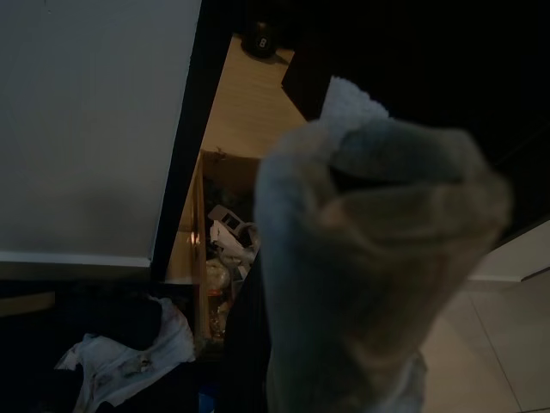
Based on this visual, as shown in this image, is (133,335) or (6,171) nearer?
(6,171)

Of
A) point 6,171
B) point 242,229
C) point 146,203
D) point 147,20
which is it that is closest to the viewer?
point 147,20

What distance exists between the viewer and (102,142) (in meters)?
0.419

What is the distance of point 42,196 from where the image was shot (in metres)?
0.485

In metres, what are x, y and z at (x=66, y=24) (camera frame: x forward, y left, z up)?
(0.297, 0.180, 0.153)

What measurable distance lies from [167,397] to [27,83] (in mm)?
563

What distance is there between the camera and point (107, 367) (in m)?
0.619

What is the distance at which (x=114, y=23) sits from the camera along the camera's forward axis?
30.2cm

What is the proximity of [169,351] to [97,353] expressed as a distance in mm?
125

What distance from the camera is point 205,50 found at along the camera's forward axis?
31.5cm

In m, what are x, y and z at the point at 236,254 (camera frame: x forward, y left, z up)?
(0.764, 0.088, -0.108)

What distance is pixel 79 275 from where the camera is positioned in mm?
674

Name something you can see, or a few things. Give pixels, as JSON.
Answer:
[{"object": "pale cloth", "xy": [378, 259]}]

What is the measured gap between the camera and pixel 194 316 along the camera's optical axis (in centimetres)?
70.0

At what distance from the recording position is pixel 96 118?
1.273ft

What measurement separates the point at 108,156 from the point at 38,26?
0.171m

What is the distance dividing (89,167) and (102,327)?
34.3 cm

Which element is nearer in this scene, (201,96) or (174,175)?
(201,96)
